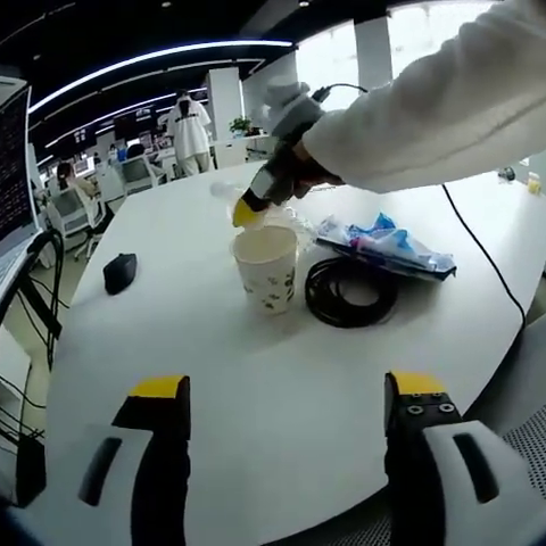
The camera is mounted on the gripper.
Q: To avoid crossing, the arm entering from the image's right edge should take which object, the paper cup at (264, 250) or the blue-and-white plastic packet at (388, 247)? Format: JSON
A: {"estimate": "the blue-and-white plastic packet"}
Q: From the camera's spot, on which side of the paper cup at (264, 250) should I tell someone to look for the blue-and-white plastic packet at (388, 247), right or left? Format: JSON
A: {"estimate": "right"}
